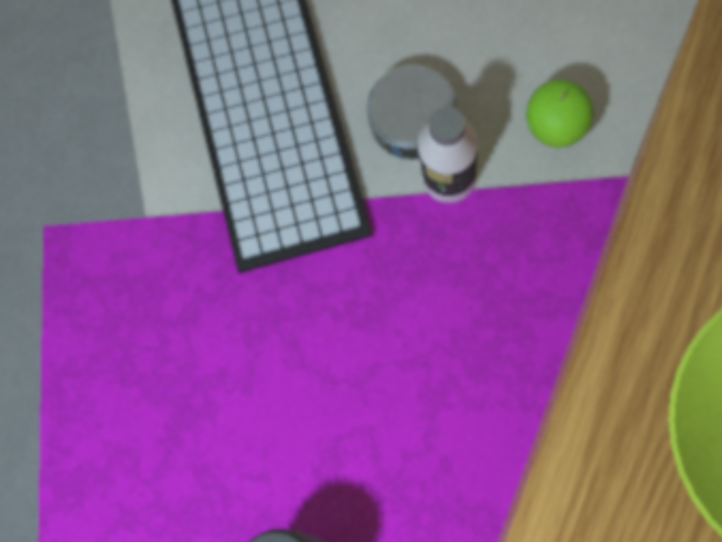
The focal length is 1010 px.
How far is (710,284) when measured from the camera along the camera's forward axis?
2.012 feet

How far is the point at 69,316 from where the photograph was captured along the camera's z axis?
96.2 cm

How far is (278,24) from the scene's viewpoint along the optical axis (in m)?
1.01

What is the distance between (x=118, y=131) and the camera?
1.80m

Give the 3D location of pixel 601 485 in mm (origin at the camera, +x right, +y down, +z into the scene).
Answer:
(142, 127, 585)

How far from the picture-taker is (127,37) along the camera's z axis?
41.15 inches

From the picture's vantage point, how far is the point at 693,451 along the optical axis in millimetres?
567

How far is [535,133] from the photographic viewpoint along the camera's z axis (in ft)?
3.07

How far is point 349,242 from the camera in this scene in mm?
950

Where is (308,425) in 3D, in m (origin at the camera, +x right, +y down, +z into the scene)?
(-0.047, 0.140, 0.909)
